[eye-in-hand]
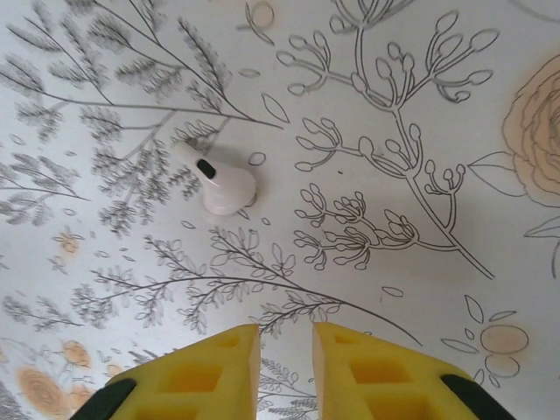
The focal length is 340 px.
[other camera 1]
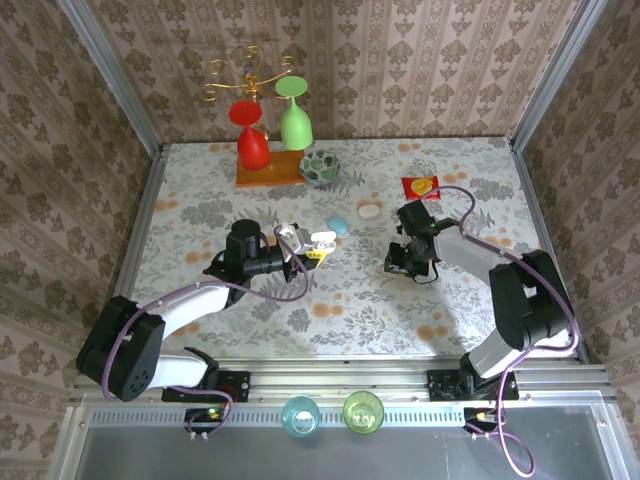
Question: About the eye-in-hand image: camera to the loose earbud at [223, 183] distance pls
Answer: 11.5 centimetres from the camera.

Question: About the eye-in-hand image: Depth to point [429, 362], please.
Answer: 6.7 centimetres, roughly.

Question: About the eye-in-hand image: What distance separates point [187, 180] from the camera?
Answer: Close to 12.3 centimetres.

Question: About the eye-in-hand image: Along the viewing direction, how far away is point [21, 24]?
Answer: Roughly 12.5 centimetres.

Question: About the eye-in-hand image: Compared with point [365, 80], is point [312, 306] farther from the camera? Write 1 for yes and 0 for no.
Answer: 1

